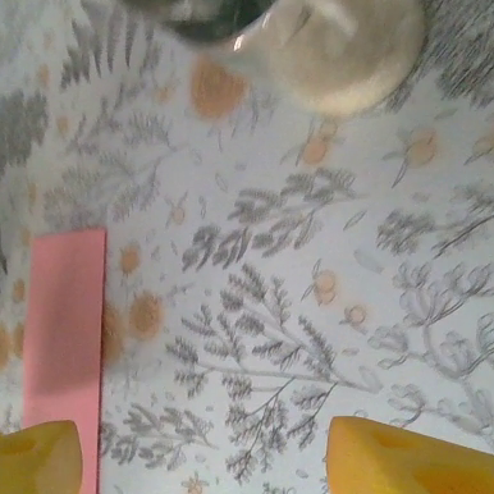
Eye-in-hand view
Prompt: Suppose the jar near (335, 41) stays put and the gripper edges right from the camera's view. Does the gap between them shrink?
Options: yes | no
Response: yes

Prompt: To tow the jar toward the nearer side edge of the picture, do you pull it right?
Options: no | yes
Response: yes

